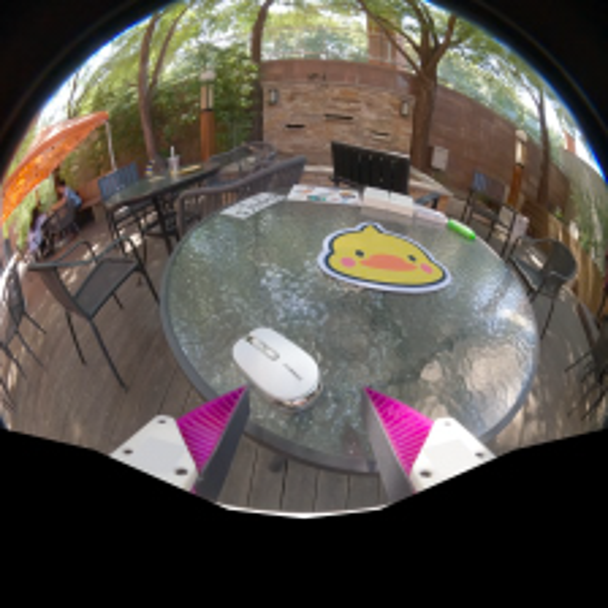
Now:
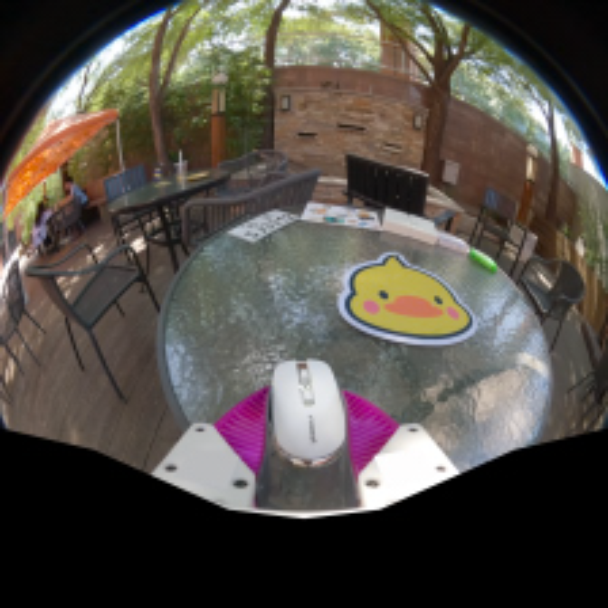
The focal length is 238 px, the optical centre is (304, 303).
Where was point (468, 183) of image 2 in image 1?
[457, 168]
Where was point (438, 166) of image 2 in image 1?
[427, 153]
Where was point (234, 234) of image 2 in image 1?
[226, 214]
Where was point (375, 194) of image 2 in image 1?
[360, 177]
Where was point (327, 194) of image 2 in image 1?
[316, 182]
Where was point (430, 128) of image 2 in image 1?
[417, 116]
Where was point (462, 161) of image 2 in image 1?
[451, 147]
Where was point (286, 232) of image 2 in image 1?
[273, 209]
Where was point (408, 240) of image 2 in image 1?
[387, 213]
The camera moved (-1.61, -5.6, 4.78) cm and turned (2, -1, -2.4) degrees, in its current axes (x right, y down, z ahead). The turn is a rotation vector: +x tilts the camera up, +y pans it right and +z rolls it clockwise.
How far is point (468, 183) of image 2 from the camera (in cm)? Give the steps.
Same point in image 1: (457, 168)
Lens distortion: too large to triangulate
Depth ≈ 333.2 cm
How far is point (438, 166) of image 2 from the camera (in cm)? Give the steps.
Same point in image 1: (427, 153)
Lens distortion: too large to triangulate
Depth ≈ 320.1 cm
